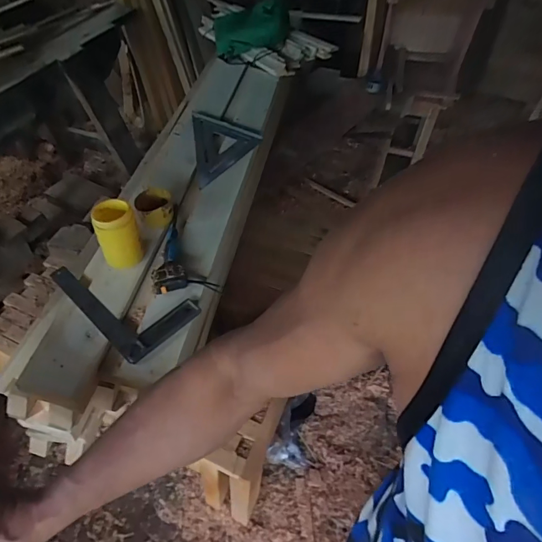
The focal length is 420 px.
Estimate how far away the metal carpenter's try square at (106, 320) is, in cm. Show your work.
Edges: (61, 267), (144, 358)
Actual span ≈ 27.7 cm
Span in the image = √((144 − 61)² + (358 − 267)²) = 123 px
Depth = focal length × actual span / span in the image = 420 × 27.7 / 123 = 94.6 cm
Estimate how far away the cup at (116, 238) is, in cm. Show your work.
Edges: (107, 199), (128, 268)
Actual span ≈ 17.1 cm
Span in the image = √((128 − 107)² + (268 − 199)²) = 72 px
Depth = focal length × actual span / span in the image = 420 × 17.1 / 72 = 99.8 cm
